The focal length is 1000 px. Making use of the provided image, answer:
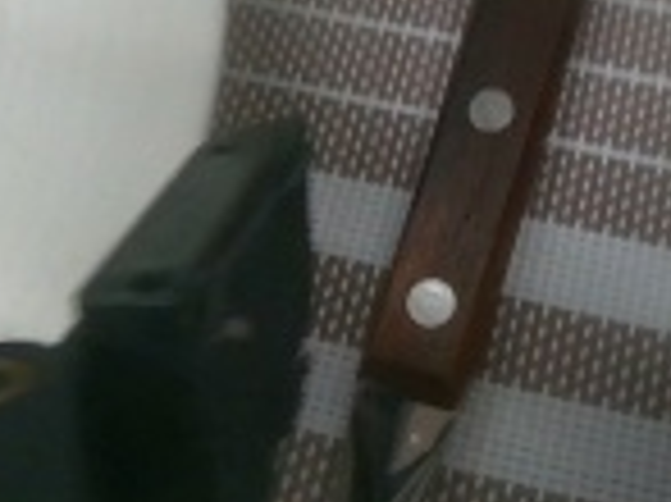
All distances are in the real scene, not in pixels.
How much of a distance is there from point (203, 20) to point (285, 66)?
3.8 cm

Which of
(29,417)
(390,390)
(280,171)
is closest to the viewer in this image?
(29,417)

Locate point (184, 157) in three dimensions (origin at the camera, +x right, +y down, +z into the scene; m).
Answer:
(-0.014, -0.009, 0.100)

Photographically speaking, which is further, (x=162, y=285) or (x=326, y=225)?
(x=326, y=225)

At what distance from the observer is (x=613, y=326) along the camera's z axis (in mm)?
125

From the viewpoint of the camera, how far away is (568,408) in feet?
0.401

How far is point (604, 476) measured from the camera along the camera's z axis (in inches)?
4.68

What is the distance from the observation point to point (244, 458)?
0.082 metres

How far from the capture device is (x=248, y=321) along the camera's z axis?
81 mm

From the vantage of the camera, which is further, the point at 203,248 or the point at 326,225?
the point at 326,225

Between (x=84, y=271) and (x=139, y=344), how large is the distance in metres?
0.029

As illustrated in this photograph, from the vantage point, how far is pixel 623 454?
11.9cm

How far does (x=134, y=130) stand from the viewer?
10.6 centimetres

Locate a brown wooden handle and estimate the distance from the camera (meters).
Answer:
[499,111], 0.128 meters

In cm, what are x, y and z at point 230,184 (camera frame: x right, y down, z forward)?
(-0.9, -0.6, 8.8)

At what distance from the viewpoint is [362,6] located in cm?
14.7

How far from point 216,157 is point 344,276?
0.033 meters

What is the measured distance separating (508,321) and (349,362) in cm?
2.1
